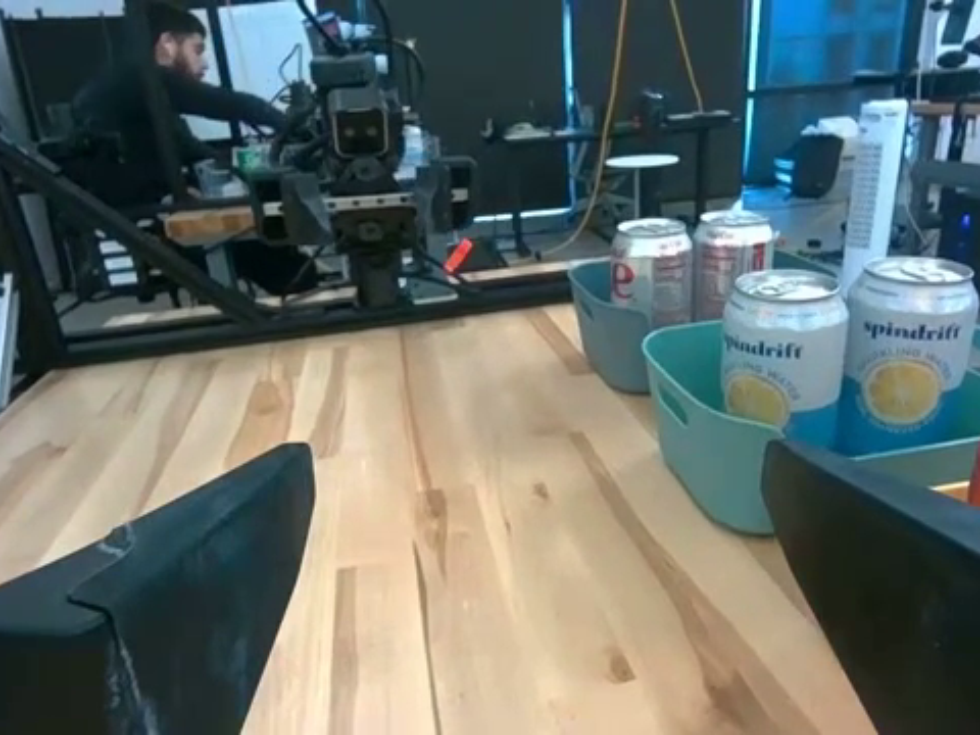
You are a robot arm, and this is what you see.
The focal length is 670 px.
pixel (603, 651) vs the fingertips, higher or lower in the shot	lower
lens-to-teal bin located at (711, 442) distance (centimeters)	34.8
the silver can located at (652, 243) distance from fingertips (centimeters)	44.2
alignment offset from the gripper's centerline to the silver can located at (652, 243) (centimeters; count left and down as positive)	-11.4, 3.9
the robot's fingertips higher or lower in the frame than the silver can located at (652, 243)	lower
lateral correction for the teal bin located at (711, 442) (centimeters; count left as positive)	-10.4
